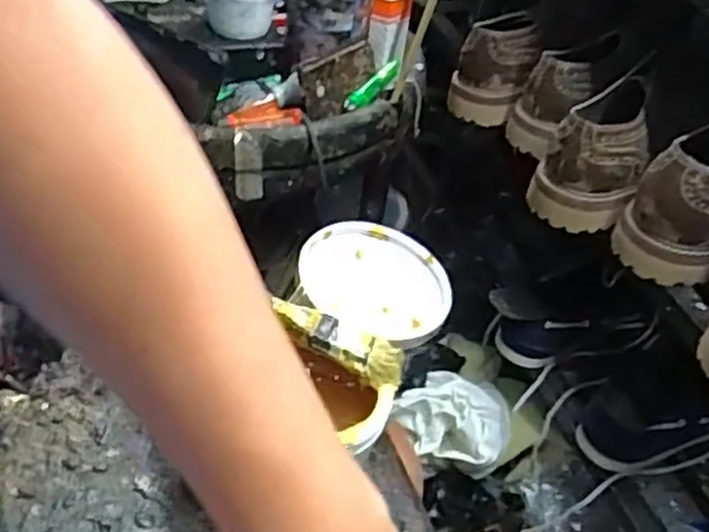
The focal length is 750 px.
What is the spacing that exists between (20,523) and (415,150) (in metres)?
0.84

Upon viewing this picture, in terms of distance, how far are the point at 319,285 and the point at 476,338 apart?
0.52m

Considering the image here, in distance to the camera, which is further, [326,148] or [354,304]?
[326,148]

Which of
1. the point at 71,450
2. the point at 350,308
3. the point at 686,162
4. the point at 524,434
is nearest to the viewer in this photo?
the point at 71,450

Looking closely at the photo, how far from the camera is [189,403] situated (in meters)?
0.23

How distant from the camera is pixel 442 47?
1.05 metres

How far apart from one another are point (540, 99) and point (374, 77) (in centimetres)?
16.6

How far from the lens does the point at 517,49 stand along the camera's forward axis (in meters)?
0.79

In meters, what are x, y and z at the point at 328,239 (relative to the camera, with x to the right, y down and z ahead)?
(-0.019, -0.019, 0.541)

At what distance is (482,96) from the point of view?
80.8cm

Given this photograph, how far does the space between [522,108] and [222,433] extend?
2.036 ft

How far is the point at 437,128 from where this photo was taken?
3.875 ft

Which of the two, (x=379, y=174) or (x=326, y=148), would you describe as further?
(x=379, y=174)

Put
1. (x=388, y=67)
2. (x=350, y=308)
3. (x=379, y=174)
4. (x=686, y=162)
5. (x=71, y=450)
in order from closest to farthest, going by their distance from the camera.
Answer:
(x=71, y=450)
(x=350, y=308)
(x=686, y=162)
(x=388, y=67)
(x=379, y=174)

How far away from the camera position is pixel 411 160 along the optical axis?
1.13m

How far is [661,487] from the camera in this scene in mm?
859

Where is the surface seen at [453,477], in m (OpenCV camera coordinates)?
(0.119, 0.257, 0.915)

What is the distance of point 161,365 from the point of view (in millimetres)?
225

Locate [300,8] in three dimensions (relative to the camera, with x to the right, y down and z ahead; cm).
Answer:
(-5.2, -24.8, 71.7)

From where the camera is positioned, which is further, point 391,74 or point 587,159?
point 391,74

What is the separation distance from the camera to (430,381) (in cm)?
93.3

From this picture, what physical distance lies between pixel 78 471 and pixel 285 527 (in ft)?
0.81
